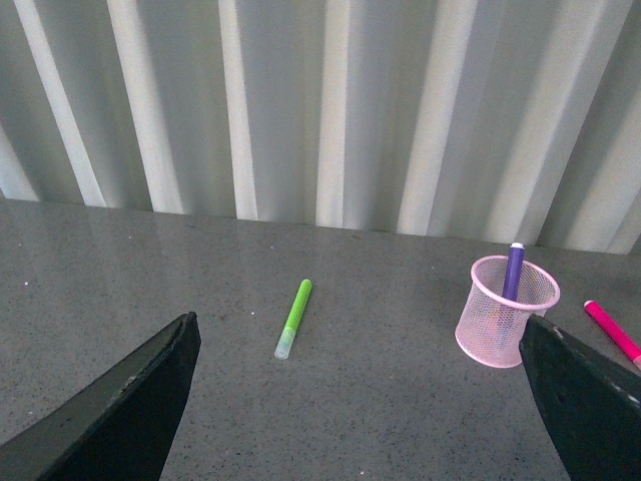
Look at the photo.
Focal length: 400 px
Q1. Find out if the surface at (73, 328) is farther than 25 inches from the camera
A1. No

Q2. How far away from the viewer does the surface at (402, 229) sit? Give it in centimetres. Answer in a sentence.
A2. Looking through the camera, the surface at (402, 229) is about 70.8 centimetres away.

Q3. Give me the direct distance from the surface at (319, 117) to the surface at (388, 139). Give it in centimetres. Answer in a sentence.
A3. The segment joining the surface at (319, 117) and the surface at (388, 139) has a length of 11.4 centimetres.

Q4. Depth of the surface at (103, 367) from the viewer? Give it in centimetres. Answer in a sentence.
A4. Seen from the camera, the surface at (103, 367) lies at a depth of 42.7 centimetres.

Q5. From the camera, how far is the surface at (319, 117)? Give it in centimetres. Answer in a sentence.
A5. The surface at (319, 117) lies at roughly 62.1 centimetres from the camera.

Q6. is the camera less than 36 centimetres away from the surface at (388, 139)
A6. No

